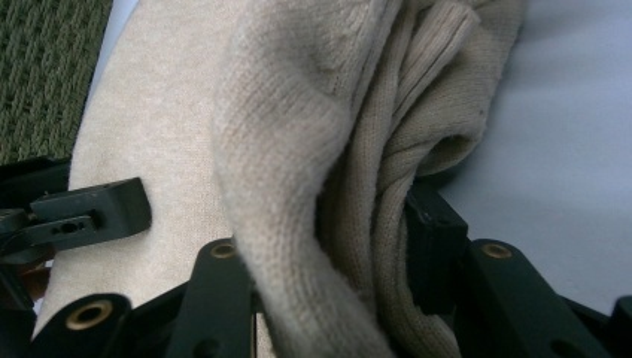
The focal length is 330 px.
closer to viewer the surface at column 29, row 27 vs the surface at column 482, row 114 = The surface at column 482, row 114.
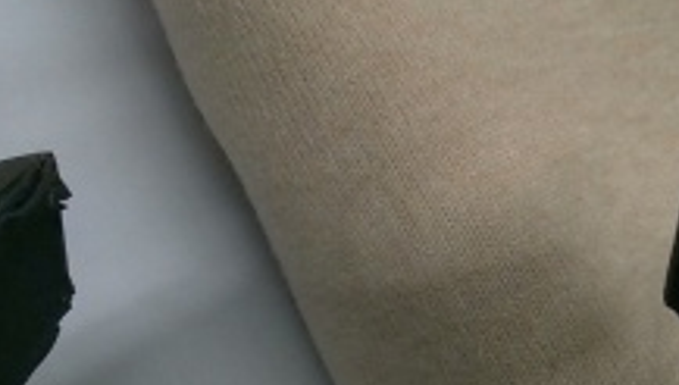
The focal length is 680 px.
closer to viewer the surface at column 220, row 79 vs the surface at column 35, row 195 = The surface at column 35, row 195.
